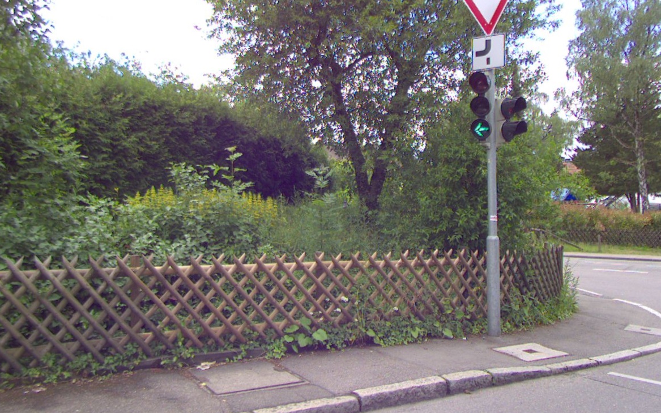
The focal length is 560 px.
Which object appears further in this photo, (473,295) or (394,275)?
(473,295)

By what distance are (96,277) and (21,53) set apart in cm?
260

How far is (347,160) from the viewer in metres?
9.81

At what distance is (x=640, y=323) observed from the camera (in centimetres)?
861

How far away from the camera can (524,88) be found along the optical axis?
9.62 meters

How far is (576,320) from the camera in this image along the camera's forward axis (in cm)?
845

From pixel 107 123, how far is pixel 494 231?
6.18 metres

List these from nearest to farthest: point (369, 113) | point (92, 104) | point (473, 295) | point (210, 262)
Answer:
point (210, 262), point (473, 295), point (92, 104), point (369, 113)

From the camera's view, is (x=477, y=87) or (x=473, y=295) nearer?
(x=477, y=87)

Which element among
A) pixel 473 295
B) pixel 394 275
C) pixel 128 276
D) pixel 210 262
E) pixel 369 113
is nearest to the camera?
pixel 128 276

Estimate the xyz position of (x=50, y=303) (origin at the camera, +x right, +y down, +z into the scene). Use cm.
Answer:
(-273, 91, 526)

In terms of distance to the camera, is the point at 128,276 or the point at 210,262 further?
the point at 210,262

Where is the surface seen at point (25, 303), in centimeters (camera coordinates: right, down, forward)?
(-260, 79, 457)

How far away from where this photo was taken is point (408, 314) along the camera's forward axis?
22.6ft

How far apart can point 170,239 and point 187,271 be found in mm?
560

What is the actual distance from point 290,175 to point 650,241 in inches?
986

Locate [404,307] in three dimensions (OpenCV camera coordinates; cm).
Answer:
(89, 120, 688)

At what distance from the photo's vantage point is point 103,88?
29.5ft

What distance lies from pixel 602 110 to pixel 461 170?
33.3 meters

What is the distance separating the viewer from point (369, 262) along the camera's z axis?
6.63 meters

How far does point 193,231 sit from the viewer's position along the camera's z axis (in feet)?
20.4

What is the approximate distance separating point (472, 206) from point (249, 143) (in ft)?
18.8

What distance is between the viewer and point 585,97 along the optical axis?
132 feet
